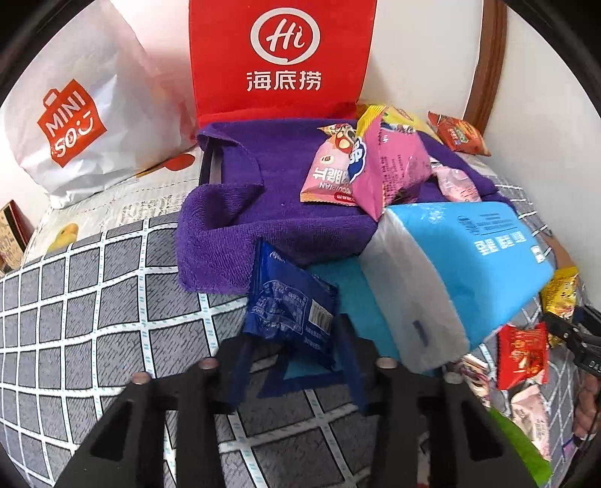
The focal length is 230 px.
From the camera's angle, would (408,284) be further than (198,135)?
No

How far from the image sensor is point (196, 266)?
12.4cm

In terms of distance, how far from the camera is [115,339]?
106mm

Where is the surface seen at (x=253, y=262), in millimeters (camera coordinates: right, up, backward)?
(-23, -1, -123)

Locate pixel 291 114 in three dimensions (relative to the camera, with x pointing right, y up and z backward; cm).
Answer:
(-0.7, 19.4, -26.3)

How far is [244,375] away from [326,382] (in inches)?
1.91

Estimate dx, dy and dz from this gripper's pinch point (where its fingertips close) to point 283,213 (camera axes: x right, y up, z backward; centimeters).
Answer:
(-1.0, 7.3, -5.0)

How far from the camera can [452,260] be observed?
91 millimetres

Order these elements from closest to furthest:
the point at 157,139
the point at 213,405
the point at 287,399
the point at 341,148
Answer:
1. the point at 213,405
2. the point at 287,399
3. the point at 341,148
4. the point at 157,139

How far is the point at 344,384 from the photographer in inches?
4.26

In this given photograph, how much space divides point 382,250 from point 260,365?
93 millimetres

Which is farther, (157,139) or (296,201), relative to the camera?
(157,139)

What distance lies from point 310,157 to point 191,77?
0.23m

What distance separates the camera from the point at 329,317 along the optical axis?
0.388ft

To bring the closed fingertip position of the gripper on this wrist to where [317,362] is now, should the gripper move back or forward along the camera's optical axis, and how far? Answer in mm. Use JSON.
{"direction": "back", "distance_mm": 19}

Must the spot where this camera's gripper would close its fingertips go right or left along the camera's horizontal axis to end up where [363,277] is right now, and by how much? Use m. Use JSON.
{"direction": "right", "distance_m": 0.045}

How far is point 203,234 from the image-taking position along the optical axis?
11.7 centimetres

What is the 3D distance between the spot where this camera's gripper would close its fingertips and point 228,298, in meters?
0.04

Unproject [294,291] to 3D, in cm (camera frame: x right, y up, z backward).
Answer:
(-0.1, -1.4, -10.8)

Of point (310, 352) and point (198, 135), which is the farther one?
point (198, 135)

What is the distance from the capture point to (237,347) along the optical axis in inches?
3.49

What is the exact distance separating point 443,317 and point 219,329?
0.380 feet

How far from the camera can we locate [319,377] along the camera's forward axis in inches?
4.31

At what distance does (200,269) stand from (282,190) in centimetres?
11.2

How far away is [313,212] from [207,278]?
9.9 centimetres

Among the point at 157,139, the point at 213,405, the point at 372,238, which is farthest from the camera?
the point at 157,139

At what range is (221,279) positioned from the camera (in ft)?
0.41
